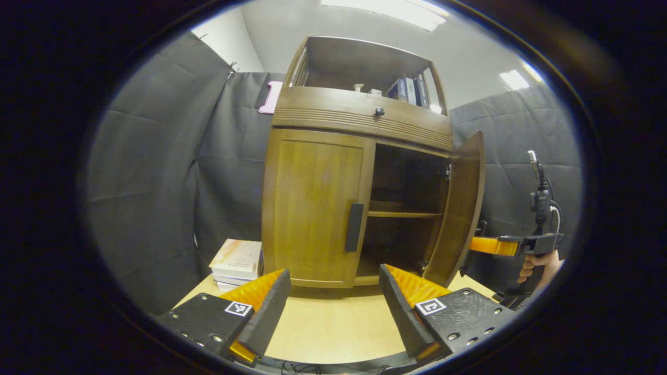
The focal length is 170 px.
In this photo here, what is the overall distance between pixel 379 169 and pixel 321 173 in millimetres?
458

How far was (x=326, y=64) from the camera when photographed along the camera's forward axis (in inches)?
24.52

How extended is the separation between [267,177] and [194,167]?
71.9cm

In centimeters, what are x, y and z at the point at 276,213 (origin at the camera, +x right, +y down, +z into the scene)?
(-14.5, 6.8, 41.4)

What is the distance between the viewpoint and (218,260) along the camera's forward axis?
0.449 meters

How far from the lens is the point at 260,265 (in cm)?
54.2

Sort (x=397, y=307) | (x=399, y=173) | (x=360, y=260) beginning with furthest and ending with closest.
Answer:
(x=399, y=173), (x=360, y=260), (x=397, y=307)

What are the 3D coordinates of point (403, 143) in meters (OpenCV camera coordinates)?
(0.211, -0.157, 0.442)

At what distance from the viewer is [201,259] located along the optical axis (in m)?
0.729

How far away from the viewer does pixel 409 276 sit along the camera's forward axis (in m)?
0.112

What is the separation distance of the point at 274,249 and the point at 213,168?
73.8 centimetres

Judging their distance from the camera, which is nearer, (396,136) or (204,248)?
(396,136)

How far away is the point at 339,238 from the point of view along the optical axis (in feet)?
1.461

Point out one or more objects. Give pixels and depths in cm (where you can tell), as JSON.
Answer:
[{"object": "books", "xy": [237, 260], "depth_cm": 50.1}, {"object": "brown wooden double-door shoe cabinet", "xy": [359, 120], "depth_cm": 41.6}, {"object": "pale wooden bench", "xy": [333, 323]}]

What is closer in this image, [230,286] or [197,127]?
[230,286]

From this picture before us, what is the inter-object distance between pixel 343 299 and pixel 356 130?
675 millimetres

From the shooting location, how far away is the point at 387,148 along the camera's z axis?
19.43 inches

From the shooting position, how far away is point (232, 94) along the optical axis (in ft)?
2.689
